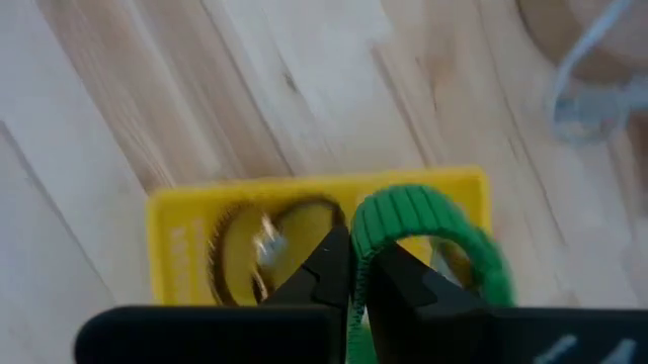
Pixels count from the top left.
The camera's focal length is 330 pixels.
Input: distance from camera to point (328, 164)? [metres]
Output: That's 0.202 m.
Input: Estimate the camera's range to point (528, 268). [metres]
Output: It's about 0.229 m away.
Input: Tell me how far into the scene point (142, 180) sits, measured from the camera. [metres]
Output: Somewhere near 0.185 m.
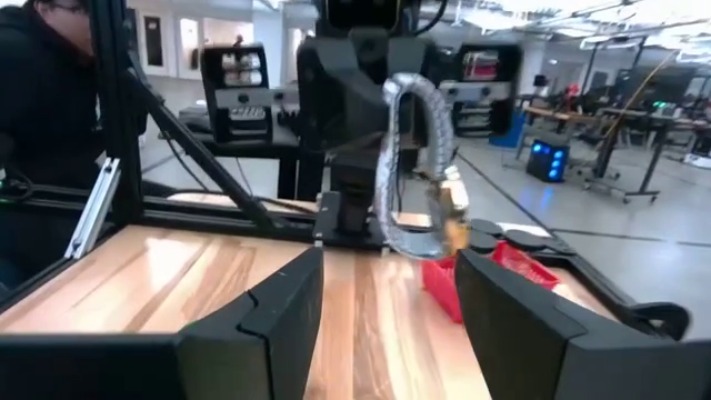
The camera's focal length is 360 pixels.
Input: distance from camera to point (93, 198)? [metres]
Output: That's 0.509 m.
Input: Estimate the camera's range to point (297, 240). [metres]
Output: It's about 0.588 m away.
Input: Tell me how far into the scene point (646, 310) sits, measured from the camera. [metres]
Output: Somewhere near 0.457 m.
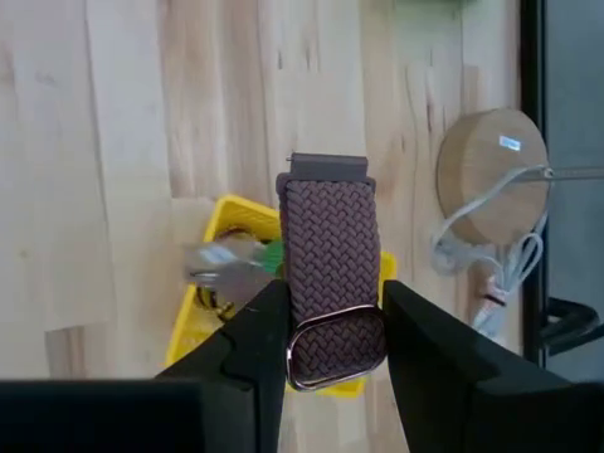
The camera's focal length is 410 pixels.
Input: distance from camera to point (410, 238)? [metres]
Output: That's 0.406 m.
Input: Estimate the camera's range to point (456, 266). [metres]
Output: It's about 0.422 m away.
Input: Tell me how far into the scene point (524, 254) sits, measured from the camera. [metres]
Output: Somewhere near 0.441 m.
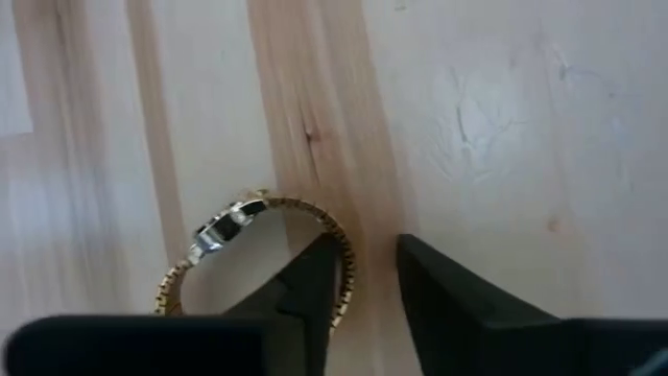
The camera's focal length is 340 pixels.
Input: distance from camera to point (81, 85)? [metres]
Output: That's 0.115 m.
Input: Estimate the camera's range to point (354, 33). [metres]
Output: It's about 0.103 m away.
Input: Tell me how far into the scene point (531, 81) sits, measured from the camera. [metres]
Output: Somewhere near 0.098 m.
